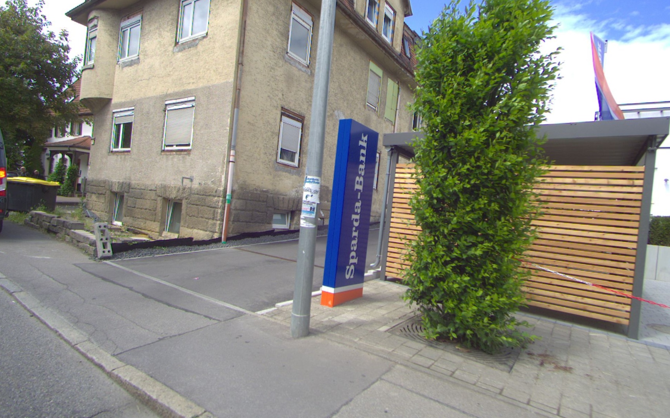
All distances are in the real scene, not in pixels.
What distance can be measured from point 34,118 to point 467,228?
1799 cm

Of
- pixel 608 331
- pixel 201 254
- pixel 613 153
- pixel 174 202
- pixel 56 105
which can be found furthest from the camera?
pixel 56 105

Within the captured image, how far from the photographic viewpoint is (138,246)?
25.5 feet

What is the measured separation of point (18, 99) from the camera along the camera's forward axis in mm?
14679

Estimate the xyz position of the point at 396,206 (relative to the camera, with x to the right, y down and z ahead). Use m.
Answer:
(1.15, -0.04, 6.79)

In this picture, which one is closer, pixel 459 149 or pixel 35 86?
pixel 459 149

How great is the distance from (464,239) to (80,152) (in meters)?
28.5

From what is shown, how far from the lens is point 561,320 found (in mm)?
5380

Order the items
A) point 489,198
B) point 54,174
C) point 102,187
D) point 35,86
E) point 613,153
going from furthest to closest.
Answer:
1. point 54,174
2. point 35,86
3. point 102,187
4. point 613,153
5. point 489,198

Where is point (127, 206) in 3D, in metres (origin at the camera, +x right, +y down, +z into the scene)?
(-7.21, -0.10, 12.55)

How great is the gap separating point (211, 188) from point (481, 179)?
7891mm

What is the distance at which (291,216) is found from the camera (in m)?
12.2

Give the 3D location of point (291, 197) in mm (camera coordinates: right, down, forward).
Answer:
(-1421, -356, 11788)

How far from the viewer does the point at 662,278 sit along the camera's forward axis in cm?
1196

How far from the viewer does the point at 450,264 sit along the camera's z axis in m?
3.98

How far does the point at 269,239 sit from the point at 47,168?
95.8 ft

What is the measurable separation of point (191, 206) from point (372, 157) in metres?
6.78

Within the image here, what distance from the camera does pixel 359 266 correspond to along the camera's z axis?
537 centimetres

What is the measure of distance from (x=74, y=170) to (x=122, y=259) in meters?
22.0

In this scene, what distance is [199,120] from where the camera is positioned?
1040cm

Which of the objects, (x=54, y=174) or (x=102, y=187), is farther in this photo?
(x=54, y=174)

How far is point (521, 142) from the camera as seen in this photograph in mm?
3733

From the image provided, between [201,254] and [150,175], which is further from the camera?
[150,175]
